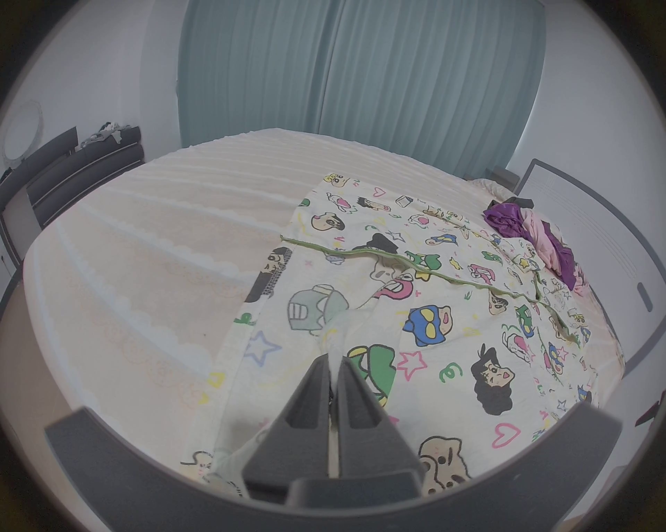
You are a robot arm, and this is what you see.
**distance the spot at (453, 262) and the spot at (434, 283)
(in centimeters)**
Best guess: 6.8 cm.

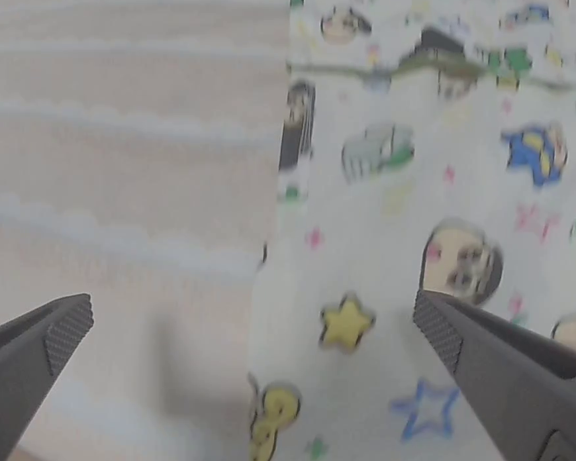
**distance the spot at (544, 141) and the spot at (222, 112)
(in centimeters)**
Best guess: 20.2 cm.

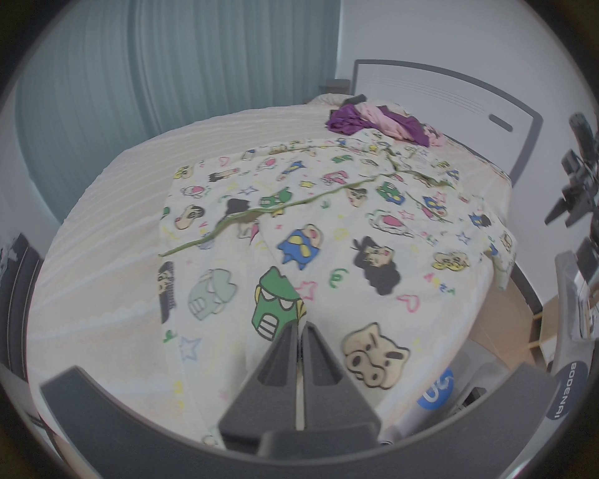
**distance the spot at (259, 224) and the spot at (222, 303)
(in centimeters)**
Best guess: 9.1 cm.

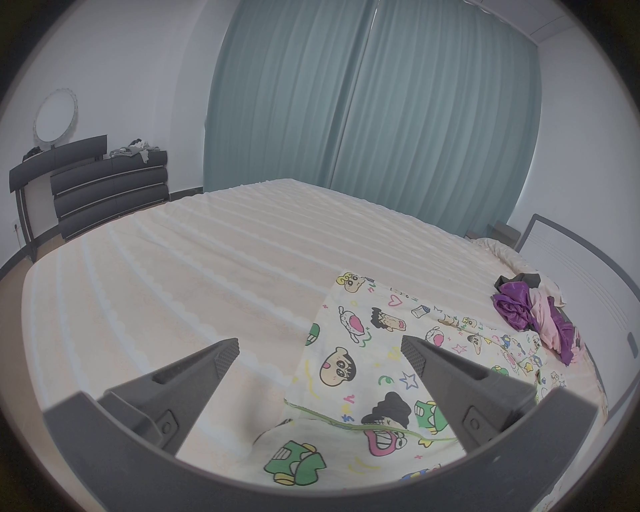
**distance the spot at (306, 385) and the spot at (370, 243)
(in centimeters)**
Best guess: 42.5 cm.

